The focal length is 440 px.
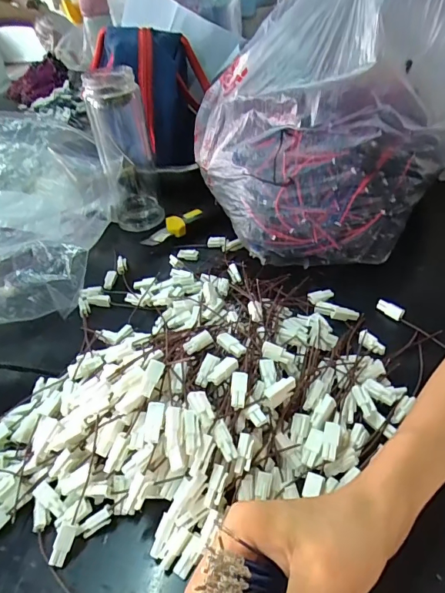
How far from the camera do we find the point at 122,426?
0.289 metres

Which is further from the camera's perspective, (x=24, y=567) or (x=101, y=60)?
(x=101, y=60)

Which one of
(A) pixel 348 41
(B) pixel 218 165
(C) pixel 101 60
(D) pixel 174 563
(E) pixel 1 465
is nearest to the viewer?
(D) pixel 174 563

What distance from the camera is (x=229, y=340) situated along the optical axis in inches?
12.91

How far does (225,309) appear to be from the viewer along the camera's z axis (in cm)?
41.5

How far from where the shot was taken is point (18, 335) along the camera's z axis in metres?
0.439

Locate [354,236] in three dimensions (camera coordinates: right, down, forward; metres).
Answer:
(0.134, -0.061, 0.440)

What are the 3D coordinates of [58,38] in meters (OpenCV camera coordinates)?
(-0.544, -0.856, 1.445)

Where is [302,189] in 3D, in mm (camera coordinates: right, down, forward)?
(80, -106, 433)

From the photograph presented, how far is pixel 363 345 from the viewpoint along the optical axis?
37.8 cm

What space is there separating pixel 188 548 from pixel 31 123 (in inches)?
20.66

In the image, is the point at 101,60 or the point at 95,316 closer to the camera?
the point at 95,316

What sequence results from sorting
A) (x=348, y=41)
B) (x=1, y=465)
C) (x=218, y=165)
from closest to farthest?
(x=1, y=465), (x=348, y=41), (x=218, y=165)

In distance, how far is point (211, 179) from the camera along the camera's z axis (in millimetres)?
510

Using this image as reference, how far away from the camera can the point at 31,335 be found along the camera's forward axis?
0.445m

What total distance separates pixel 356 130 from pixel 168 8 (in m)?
0.500

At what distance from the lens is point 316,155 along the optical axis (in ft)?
1.400

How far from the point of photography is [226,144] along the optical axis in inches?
18.91

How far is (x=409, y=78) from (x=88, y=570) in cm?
50.6

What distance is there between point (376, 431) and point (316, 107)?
28.4 centimetres

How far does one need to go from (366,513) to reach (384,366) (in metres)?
0.148

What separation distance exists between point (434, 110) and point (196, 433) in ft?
1.379

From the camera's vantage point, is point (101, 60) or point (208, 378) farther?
point (101, 60)
